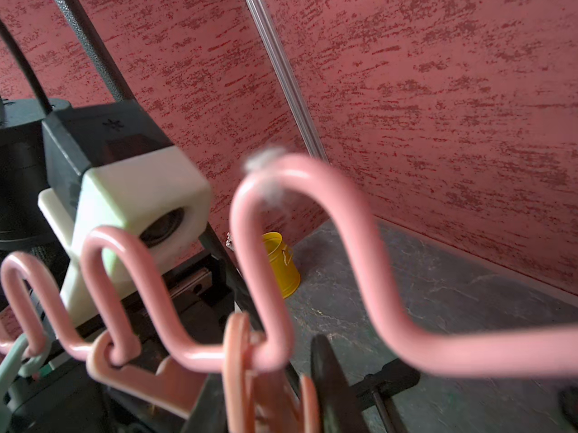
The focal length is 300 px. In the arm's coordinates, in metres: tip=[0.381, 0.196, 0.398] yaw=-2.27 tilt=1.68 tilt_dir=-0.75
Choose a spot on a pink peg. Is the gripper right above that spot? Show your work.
Pink peg: at (238, 368)
Spot straight below the gripper: below the image
Gap right in the image ≈ 0.003 m
Gap up in the image ≈ -0.029 m (as if seen from straight overhead; perspective puts the point's pixel above the landing spot)
Image right, in the arm's axes = (cos(yaw), sin(yaw)) = (cos(-2.27), sin(-2.27)) = (-0.644, -0.765)
Image up, in the arm's axes = (-sin(yaw), cos(yaw)) = (0.765, -0.644)
Move = gap right * image right + gap up * image up = 0.003 * (-0.644, -0.765) + (-0.029) * (0.765, -0.644) = (-0.024, 0.016) m
New position = tip + move = (0.381, 0.196) + (-0.024, 0.016) = (0.357, 0.212) m
Distance to move = sqrt((-0.024)^2 + 0.016^2) = 0.029 m
Lined up (within 0.02 m)? 0.029 >= 0.02, so no
